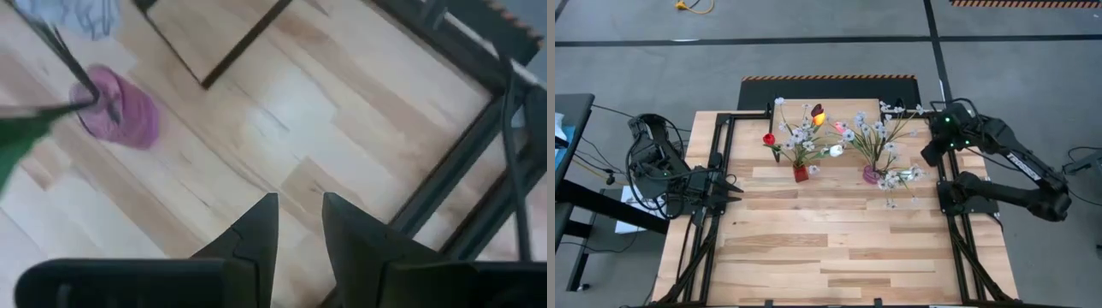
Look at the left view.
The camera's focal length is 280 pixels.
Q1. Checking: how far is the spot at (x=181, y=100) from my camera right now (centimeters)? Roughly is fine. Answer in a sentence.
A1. In camera coordinates, the spot at (x=181, y=100) has a depth of 31cm.

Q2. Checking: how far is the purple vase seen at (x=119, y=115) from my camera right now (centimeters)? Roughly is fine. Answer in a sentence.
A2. In camera coordinates, the purple vase seen at (x=119, y=115) has a depth of 24cm.

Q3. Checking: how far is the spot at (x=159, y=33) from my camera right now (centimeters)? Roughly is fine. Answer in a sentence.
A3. In camera coordinates, the spot at (x=159, y=33) has a depth of 32cm.

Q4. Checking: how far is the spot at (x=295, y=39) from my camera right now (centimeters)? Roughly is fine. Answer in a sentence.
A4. In camera coordinates, the spot at (x=295, y=39) has a depth of 31cm.

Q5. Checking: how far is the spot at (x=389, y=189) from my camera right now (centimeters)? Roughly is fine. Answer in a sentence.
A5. In camera coordinates, the spot at (x=389, y=189) has a depth of 29cm.

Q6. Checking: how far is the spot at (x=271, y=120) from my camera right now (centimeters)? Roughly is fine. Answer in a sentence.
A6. In camera coordinates, the spot at (x=271, y=120) has a depth of 30cm.

